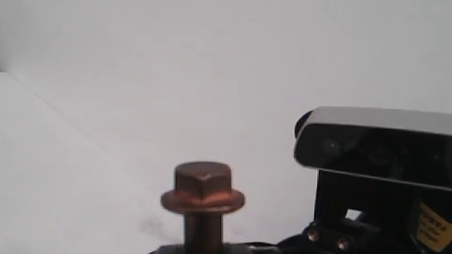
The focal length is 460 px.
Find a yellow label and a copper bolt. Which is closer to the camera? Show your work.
Yellow label: pixel (436, 233), depth ≈ 21.2 cm
Copper bolt: pixel (203, 195), depth ≈ 10.1 cm
Comparison: 10.1 < 21.2
Closer: copper bolt
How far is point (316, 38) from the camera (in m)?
0.604
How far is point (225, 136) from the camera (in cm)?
67.3
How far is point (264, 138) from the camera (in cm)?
65.5
